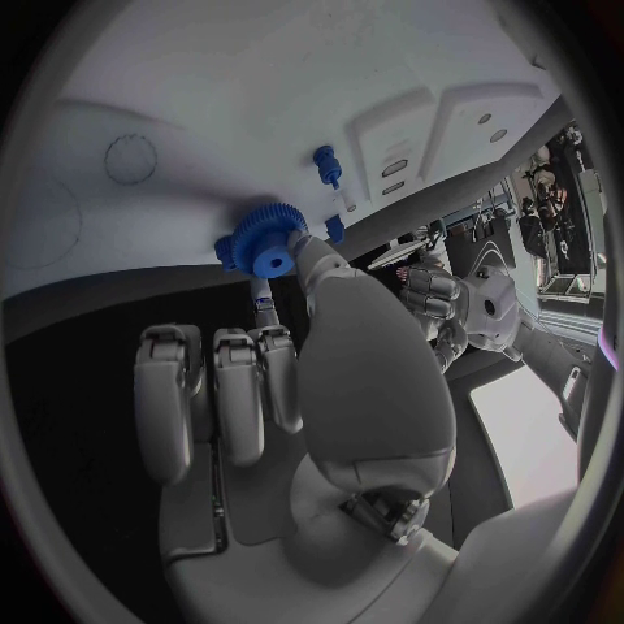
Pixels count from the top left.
### Who is nearer to the camera, pixel (453,248) or pixel (213,230)?
pixel (213,230)

### Distance between pixel (350,169) and pixel (453,248) please
Report lengths in centimeters.
approximately 140.3 centimetres

### What distance separates pixel (226,154) from the camera, in centimeters?
approximately 6.5 centimetres

### depth from camera for pixel (350,169)
Report lengths in centimeters.
approximately 11.4 centimetres

### what is distance of pixel (425,245) to the camera
Report lengths in centimeters.
approximately 125.6 centimetres

### What is the depth value of pixel (213,239), in centimeters?
approximately 13.0 centimetres

### Guess how far pixel (215,235) is from the lens. Report lengths in centimeters.
approximately 12.6 centimetres

